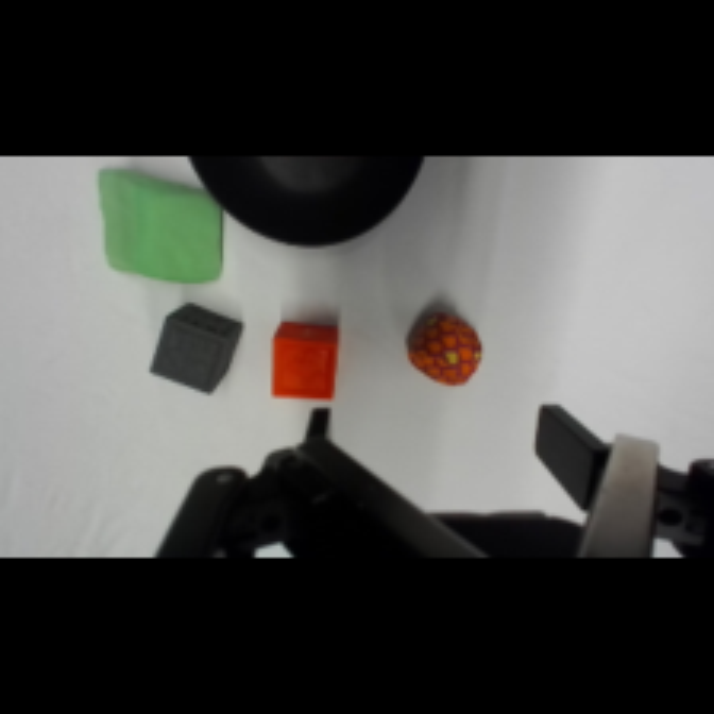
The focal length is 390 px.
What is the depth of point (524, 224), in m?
0.354
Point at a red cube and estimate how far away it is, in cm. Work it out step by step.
Pixel: (304, 361)
Opposite edges: (275, 361), (336, 361)
Size in pixels = 336 - 275 = 61 px
Physical size ~ 5.3 cm
Depth = focal length * physical size / size in pixels = 390 * 5.3 / 61 = 33.9 cm
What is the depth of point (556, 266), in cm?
36.7
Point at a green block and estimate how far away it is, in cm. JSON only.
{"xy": [160, 224], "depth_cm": 30.4}
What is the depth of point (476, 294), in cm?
37.4
